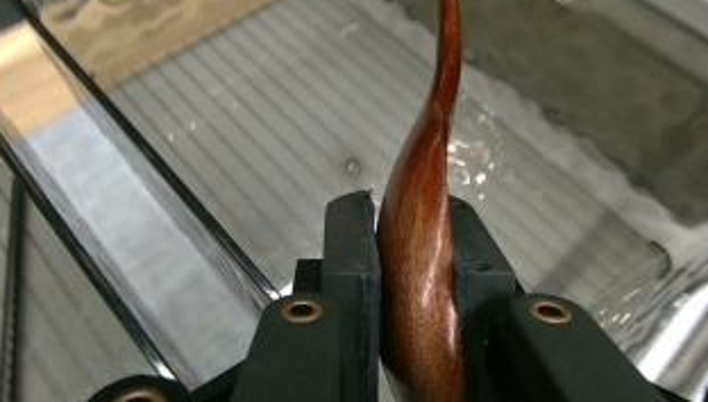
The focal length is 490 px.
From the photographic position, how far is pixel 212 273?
0.20 m

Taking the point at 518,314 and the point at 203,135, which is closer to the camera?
the point at 518,314

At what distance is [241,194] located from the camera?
0.721ft

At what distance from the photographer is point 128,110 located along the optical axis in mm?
239

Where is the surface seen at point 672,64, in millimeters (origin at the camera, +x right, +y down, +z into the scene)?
(110, -47, 169)

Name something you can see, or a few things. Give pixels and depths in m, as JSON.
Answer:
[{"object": "spoon", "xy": [427, 203], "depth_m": 0.084}, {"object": "bin", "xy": [280, 110], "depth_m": 0.241}]

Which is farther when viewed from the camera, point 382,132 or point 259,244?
point 382,132

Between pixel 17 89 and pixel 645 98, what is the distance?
263mm

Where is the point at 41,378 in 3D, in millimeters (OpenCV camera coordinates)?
(-113, 64, 177)

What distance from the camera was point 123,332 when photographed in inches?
7.31

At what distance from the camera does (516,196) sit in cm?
22.4

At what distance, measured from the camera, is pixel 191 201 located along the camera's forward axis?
13.3cm

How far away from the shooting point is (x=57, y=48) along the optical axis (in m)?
0.16

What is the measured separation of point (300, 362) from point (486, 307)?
3.2 centimetres

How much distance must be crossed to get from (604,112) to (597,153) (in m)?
0.03

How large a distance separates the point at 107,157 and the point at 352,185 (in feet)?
0.37

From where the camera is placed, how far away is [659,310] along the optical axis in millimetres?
203

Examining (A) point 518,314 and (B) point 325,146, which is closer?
(A) point 518,314
